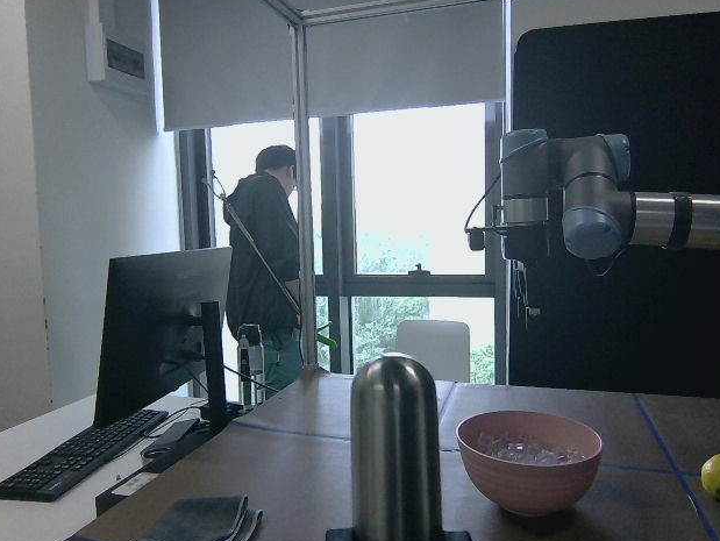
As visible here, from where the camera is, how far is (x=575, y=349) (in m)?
2.091

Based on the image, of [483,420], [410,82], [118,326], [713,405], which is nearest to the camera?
[483,420]

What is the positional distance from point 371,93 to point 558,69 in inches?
31.29

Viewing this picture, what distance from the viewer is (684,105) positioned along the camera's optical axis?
6.576ft

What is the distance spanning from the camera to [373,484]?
14.1 cm

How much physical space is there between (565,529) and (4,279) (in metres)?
2.142

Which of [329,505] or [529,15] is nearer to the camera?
[329,505]

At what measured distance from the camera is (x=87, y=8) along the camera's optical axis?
7.381 feet

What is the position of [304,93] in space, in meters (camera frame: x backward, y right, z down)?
(-1.365, -0.141, -0.446)

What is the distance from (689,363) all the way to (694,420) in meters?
1.117

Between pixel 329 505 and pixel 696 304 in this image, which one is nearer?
pixel 329 505

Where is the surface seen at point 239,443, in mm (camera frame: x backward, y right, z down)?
(-991, -221, 317)

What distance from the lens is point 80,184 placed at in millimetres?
2209

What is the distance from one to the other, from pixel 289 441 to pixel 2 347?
5.449 ft

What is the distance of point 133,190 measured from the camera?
2524 millimetres

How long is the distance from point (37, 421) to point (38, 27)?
1494mm

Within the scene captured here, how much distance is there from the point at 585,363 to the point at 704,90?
1105 millimetres

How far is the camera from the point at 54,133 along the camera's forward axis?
208.3cm

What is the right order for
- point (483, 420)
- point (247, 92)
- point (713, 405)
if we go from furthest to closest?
1. point (247, 92)
2. point (713, 405)
3. point (483, 420)

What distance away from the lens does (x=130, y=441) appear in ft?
4.023

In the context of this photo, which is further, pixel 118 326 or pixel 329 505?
pixel 118 326

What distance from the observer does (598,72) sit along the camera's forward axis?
6.808ft

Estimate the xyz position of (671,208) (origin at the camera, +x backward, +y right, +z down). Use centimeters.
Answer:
(-72.2, 41.7, -8.3)
